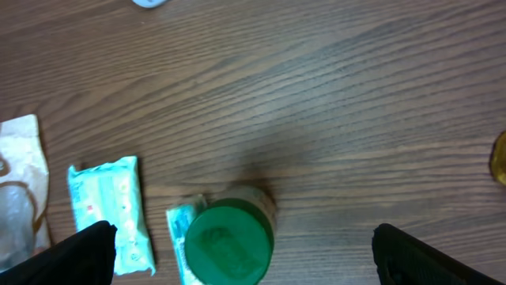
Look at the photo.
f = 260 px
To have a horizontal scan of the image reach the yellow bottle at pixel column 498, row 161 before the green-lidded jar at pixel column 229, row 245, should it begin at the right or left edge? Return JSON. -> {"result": "right"}
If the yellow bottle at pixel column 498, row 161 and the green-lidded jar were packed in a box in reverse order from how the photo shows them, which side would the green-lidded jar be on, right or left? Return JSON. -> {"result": "right"}
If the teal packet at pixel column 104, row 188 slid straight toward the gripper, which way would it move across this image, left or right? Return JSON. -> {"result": "right"}
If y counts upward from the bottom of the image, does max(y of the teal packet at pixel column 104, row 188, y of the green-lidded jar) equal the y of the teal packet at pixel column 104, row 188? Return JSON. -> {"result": "yes"}
